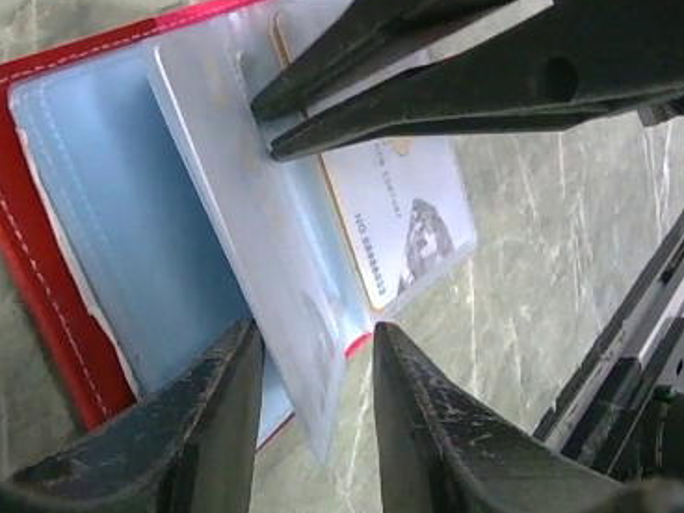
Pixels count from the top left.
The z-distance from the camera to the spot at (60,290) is 13 cm.
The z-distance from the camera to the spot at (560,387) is 33 cm.
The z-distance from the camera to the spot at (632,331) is 41 cm.
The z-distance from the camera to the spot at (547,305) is 32 cm.
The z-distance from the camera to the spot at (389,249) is 21 cm.
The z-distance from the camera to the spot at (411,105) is 15 cm.
